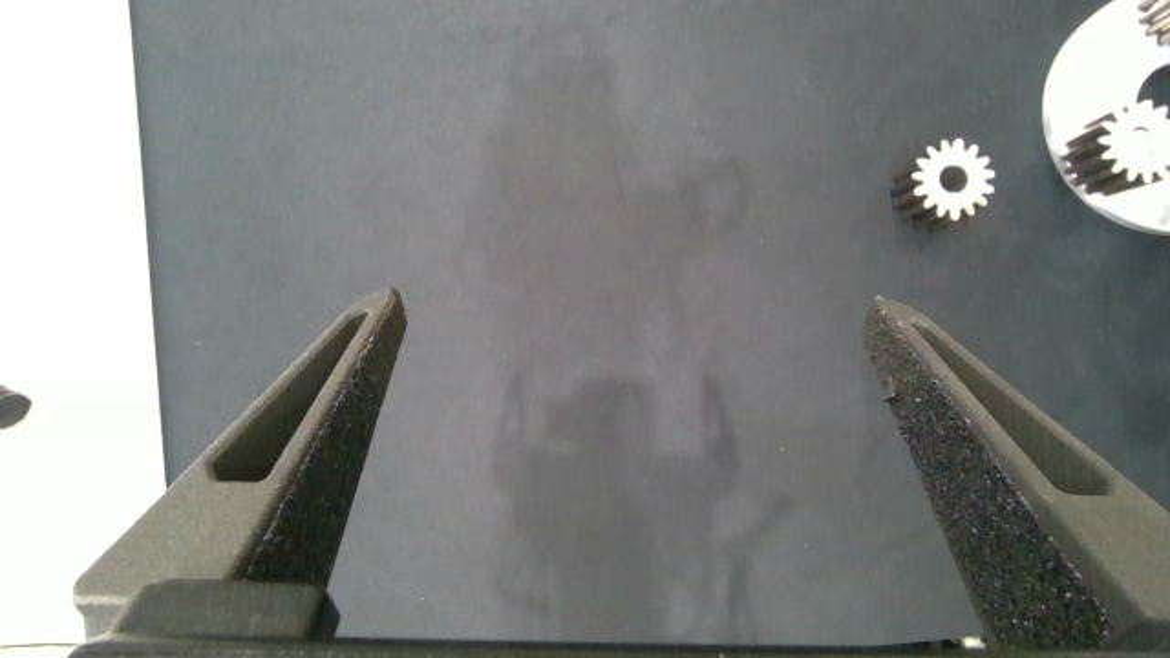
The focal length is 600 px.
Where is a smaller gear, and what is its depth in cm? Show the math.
Location: (944, 189)
Endpoints: (943, 141), (943, 218)
Size in the image = 218 - 141 = 77 px
True size ≈ 4.1 cm
Depth = focal length × true size / size in the image = 600 × 4.1 / 77 = 31.9 cm
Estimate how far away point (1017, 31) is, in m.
0.338
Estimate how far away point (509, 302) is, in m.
0.340
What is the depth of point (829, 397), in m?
0.331
